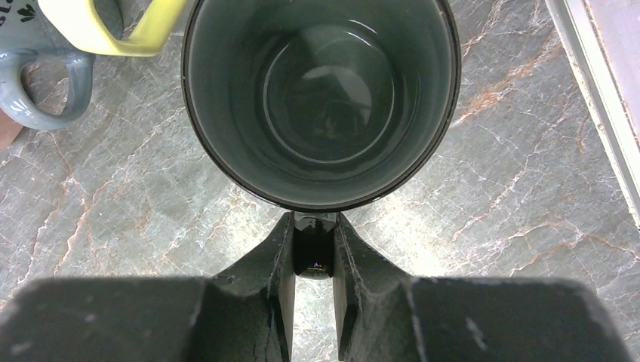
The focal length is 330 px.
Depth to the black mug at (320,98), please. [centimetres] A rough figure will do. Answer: 15 centimeters
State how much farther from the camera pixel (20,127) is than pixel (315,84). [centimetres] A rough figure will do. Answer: 6 centimeters
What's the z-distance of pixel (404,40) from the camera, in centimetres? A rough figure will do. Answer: 12 centimeters
